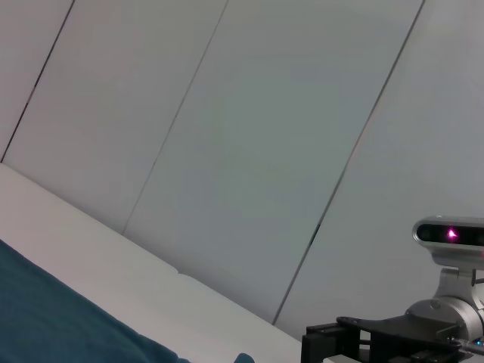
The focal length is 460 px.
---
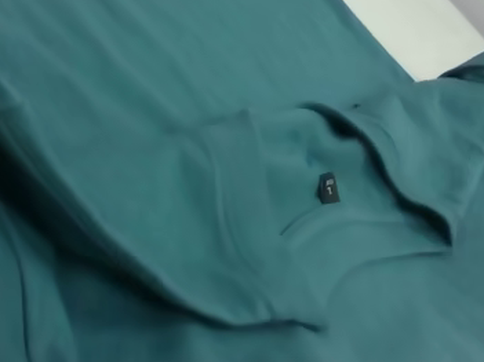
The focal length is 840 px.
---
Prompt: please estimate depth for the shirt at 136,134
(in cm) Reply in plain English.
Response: I'd say 32.5 cm.

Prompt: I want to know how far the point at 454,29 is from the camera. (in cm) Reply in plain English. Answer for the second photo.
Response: The camera is 81.5 cm from the point at 454,29.

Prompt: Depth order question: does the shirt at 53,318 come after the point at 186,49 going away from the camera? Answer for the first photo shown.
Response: no

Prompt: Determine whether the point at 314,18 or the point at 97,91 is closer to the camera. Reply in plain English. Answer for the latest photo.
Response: The point at 97,91 is closer.

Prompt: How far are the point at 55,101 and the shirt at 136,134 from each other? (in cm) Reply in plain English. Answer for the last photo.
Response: approx 3.7 cm

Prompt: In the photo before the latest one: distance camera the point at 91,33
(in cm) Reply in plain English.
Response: It's 106.7 cm away.

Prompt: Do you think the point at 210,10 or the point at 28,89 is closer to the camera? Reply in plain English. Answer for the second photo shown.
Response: It looks like the point at 28,89 is nearer.

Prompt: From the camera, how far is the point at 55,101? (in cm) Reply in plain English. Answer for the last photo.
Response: Looks like 30.2 cm.

